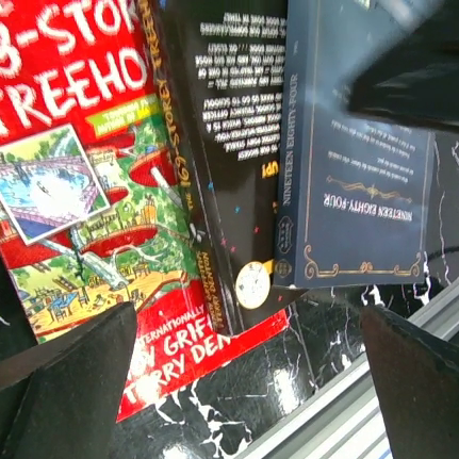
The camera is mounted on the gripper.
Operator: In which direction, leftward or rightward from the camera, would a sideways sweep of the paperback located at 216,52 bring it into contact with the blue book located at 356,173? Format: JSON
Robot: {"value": "rightward"}
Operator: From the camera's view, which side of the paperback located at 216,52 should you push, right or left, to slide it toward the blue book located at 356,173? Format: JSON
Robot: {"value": "left"}
